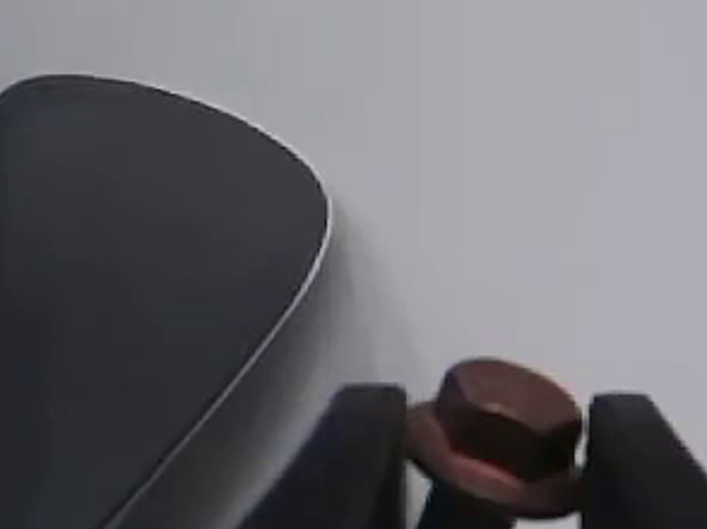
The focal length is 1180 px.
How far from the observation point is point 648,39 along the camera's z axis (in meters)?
0.848

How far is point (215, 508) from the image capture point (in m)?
1.131

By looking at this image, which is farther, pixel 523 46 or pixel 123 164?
pixel 123 164

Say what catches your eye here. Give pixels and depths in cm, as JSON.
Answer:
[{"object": "rusty bolt", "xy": [508, 441], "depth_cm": 11.4}]

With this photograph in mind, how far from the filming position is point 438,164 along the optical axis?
3.203 feet

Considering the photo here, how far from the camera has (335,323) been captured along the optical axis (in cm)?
104.5

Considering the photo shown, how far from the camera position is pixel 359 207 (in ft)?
3.383

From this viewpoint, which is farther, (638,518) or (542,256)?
(542,256)

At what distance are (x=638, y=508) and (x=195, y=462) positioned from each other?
108.3 centimetres

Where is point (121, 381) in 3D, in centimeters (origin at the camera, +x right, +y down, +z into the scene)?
(-19.2, 9.6, 103.9)

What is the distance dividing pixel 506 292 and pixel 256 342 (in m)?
0.205

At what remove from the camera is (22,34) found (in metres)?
1.379

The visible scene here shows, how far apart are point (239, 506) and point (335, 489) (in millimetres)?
1039

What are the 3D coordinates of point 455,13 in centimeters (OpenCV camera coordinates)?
(8.4, -20.8, 96.5)

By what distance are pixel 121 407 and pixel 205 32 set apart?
377mm

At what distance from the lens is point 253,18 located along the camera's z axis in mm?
1129

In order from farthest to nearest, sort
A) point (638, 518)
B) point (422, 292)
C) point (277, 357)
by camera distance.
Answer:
point (277, 357) → point (422, 292) → point (638, 518)

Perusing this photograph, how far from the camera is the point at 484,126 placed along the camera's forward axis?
0.946m
